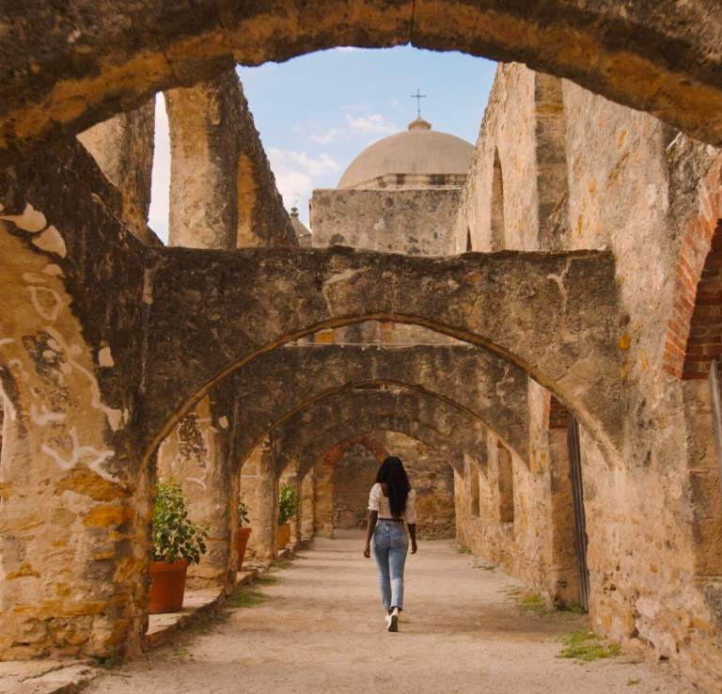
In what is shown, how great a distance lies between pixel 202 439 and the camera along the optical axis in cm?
778

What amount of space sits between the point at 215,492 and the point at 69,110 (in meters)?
6.10

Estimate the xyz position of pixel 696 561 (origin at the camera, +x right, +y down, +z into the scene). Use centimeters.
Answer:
(179, 114, 423)

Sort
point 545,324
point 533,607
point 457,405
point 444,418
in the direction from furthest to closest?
1. point 444,418
2. point 457,405
3. point 533,607
4. point 545,324

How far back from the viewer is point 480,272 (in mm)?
5676

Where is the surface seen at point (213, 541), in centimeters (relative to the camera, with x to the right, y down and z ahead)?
(-143, 189, 773)

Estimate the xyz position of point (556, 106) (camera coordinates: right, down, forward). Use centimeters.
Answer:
(186, -229, 757)

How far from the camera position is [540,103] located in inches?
297

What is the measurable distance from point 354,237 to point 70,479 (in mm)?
12902

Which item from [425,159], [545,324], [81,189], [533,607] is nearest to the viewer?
[81,189]

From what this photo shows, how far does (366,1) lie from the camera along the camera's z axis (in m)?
2.04

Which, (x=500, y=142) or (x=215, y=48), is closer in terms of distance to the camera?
(x=215, y=48)

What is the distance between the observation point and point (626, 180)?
529 centimetres

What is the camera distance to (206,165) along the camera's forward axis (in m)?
8.20

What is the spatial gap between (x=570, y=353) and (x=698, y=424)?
1.30 m

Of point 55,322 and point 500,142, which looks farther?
point 500,142

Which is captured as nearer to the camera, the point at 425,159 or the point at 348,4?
the point at 348,4

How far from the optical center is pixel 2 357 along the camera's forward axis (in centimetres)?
475

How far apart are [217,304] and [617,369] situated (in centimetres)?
283

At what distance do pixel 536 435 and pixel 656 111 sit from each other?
6.24 metres

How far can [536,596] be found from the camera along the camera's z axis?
8.09m

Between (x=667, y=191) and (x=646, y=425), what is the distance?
145cm

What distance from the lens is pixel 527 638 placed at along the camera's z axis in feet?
19.8
